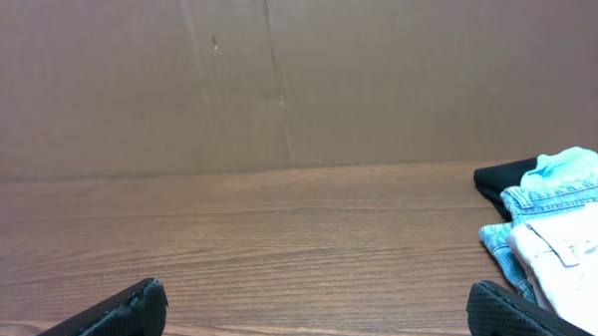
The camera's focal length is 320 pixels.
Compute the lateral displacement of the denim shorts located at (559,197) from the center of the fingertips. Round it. right 27 cm
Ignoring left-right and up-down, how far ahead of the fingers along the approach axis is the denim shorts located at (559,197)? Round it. ~25 cm
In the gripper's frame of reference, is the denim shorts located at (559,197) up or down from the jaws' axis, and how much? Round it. down 10 cm
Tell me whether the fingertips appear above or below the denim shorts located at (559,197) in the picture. below
